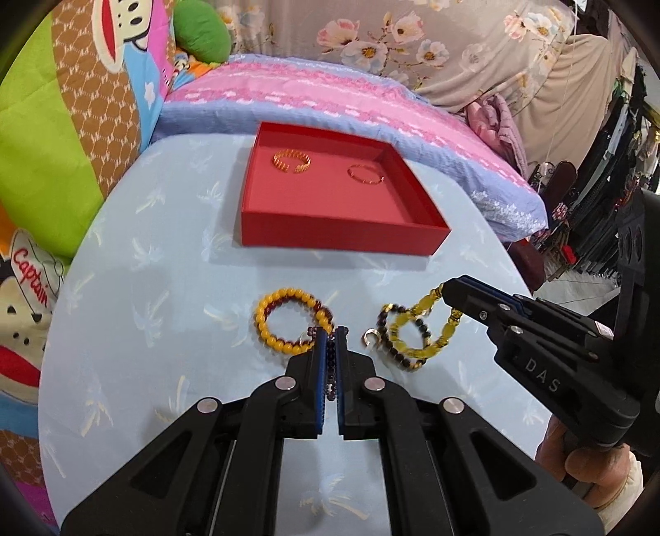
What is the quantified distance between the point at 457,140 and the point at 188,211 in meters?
0.848

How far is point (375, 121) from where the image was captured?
53.5cm

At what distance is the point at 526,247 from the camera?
1048 millimetres

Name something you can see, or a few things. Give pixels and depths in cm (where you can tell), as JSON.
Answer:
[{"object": "red tray", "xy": [330, 237], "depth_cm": 26.2}, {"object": "yellow-green chunky bead bracelet", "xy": [417, 336]}, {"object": "orange-and-maroon bead bracelet", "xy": [285, 325]}, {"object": "dark bead bracelet", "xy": [394, 352]}, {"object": "light blue palm-print cloth", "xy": [144, 288], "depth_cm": 19.4}]

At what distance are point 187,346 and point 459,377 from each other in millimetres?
261

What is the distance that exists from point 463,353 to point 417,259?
0.432 ft

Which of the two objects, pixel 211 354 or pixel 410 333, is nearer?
pixel 211 354

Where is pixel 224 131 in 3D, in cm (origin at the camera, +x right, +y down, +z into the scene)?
(-21.6, -28.0, 43.3)

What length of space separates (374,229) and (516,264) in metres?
1.138

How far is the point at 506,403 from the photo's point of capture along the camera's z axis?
0.211 m

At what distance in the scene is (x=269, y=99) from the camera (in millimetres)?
473

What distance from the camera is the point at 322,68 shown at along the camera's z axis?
870 mm

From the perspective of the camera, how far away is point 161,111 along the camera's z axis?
36.4 centimetres

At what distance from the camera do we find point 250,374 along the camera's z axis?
181 mm

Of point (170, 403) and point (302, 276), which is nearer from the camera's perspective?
point (170, 403)

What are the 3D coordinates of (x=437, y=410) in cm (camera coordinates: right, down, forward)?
(3.1, 4.1, 6.0)

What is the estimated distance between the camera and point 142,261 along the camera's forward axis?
0.209 metres

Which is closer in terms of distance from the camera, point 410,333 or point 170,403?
point 170,403
